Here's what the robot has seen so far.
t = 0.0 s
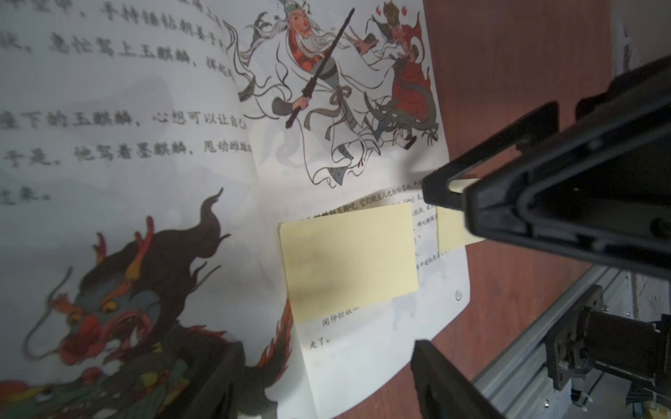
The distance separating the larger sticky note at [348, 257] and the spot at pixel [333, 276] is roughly 13 mm.
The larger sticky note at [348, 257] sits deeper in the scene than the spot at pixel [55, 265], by 66 mm.
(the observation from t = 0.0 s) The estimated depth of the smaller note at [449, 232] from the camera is 190 mm.
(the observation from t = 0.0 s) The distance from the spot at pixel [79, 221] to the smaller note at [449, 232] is 210 mm.
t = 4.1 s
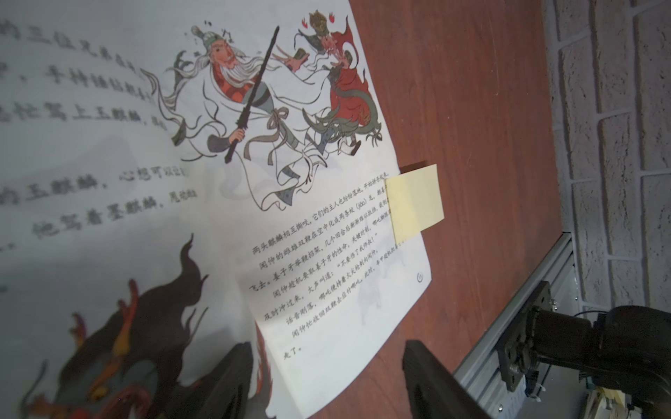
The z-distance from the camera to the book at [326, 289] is 157 mm.
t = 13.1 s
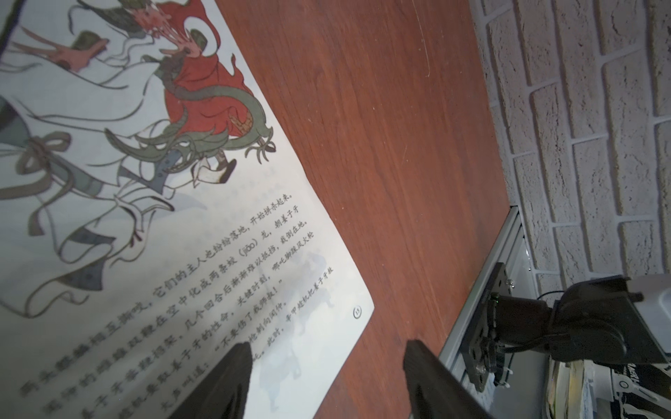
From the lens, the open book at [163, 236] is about 100 mm away.
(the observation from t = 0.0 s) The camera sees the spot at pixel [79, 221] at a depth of 72 mm.
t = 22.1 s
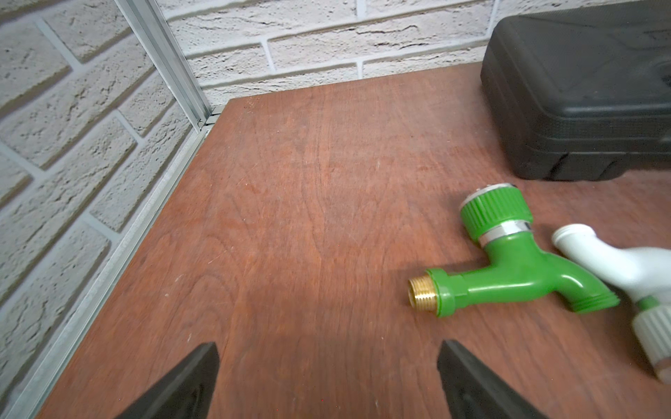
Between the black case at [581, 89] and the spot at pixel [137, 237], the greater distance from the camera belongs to the spot at pixel [137, 237].
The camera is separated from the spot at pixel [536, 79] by 188 mm.
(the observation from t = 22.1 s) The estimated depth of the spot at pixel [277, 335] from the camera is 172 mm.
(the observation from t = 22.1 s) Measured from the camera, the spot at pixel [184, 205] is 293 mm away.
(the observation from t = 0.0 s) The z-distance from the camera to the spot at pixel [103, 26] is 76 mm.
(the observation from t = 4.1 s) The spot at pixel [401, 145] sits 204 mm from the camera.
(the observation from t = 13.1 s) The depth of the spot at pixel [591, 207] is 449 mm.
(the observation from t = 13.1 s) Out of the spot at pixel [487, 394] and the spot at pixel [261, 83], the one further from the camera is the spot at pixel [487, 394].
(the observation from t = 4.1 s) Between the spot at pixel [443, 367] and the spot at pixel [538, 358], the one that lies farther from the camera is the spot at pixel [538, 358].
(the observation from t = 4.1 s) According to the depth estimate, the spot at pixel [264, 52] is 134 mm from the camera.
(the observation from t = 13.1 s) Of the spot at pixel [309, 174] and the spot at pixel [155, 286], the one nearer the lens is the spot at pixel [155, 286].
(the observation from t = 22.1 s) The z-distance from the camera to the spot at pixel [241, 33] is 352 mm.
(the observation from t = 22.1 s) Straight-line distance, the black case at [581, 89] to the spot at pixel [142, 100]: 441 mm.
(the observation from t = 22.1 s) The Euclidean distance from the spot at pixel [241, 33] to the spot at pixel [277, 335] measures 393 mm.
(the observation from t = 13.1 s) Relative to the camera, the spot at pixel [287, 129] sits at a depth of 147 mm.
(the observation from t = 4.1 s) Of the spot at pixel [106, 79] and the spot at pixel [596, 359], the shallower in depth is the spot at pixel [106, 79].
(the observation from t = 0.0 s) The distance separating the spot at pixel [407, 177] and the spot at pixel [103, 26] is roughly 158 mm.
